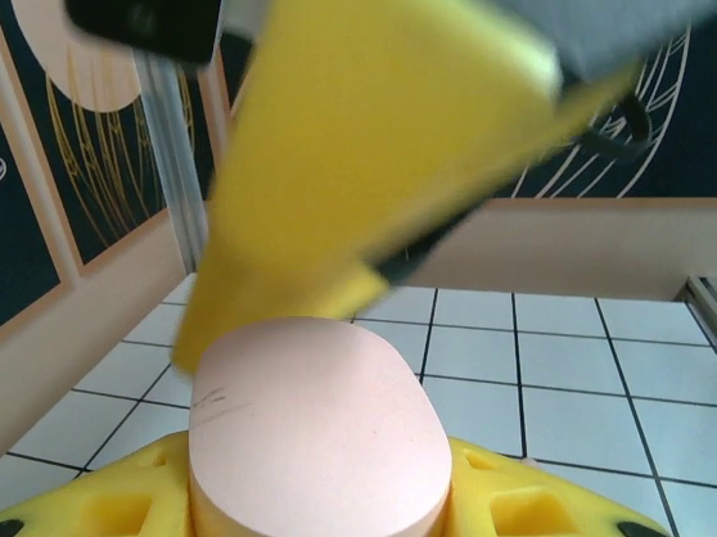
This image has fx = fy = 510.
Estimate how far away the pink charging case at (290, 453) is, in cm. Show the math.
Physical span ≈ 3.6 cm
Edge pixels: (189, 453), (450, 453)
Span in pixels = 450 − 189 = 261 px
Distance from the camera = focal length × physical span / span in pixels = 510 × 3.6 / 261 = 7.0 cm
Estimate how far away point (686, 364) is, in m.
0.53
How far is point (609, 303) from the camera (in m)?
0.64
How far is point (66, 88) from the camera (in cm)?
59.9
